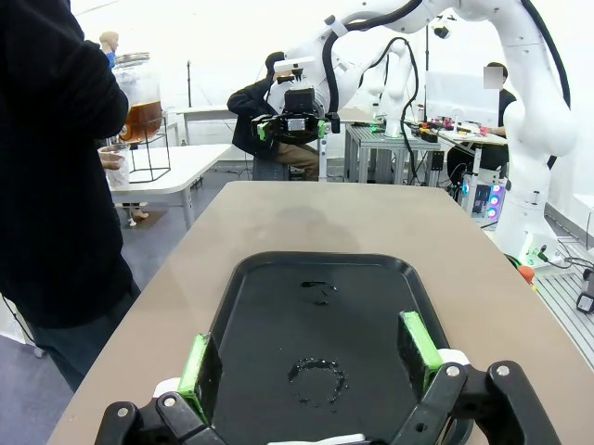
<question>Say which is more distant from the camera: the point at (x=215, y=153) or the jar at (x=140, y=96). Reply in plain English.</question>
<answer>That's the point at (x=215, y=153).</answer>
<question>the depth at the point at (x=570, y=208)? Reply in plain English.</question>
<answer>It's about 259.0 centimeters away.</answer>
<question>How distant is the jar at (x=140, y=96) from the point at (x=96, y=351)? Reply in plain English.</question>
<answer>65.8 centimeters</answer>
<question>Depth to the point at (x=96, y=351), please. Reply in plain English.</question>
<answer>Approximately 50.2 centimeters.</answer>
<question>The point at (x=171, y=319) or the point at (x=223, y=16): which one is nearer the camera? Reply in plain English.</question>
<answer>The point at (x=171, y=319) is closer to the camera.</answer>
